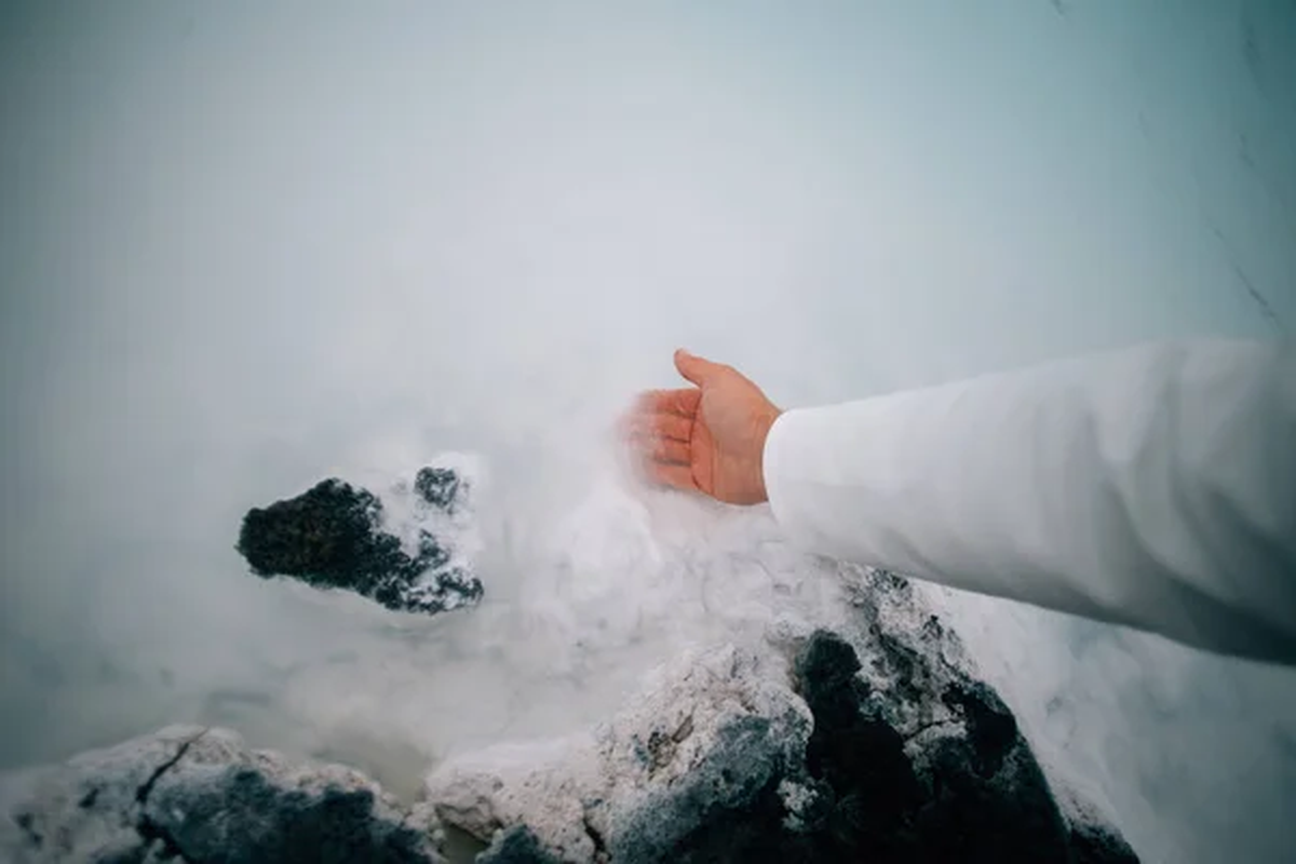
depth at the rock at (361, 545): 72.8 centimeters
